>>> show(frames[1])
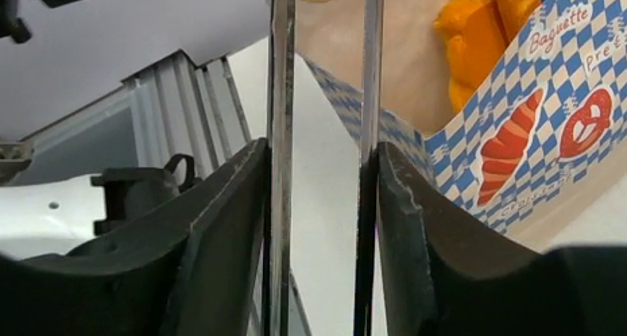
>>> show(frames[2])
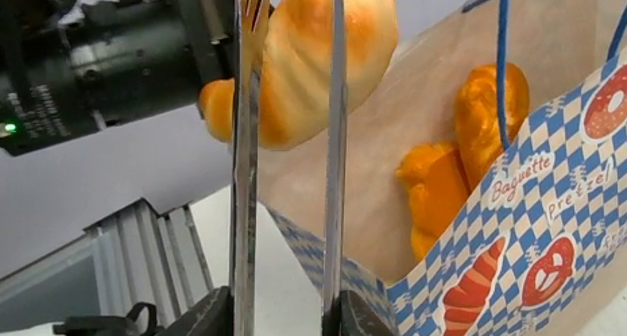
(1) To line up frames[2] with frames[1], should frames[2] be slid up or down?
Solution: Up.
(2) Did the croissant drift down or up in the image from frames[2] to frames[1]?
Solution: Up.
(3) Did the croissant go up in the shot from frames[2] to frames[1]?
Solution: Yes.
